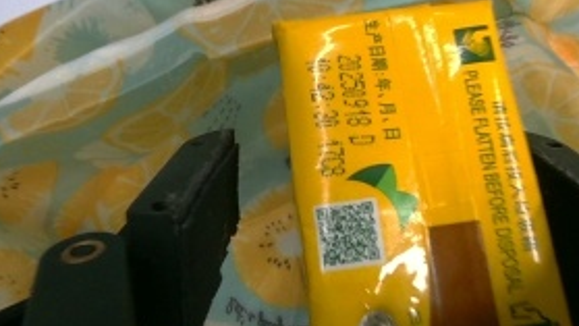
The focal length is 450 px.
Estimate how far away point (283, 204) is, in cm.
17.3
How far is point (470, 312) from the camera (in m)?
0.069
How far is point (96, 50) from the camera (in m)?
0.122
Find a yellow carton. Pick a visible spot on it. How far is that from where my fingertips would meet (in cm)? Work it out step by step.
Where the fingertips would meet: at (368, 163), depth ~ 11.4 cm
Yellow carton: at (438, 300), depth ~ 6.9 cm
Forward = object depth - fingertip depth = 6.9 - 11.4 = -4.5 cm
Right of the fingertips ~ 0.7 cm
Down from the fingertips ~ 1.8 cm
Straight-line distance = sqrt(forward**2 + right**2 + down**2) = sqrt((-4.5)**2 + 0.7**2 + 1.8**2) = 4.9 cm
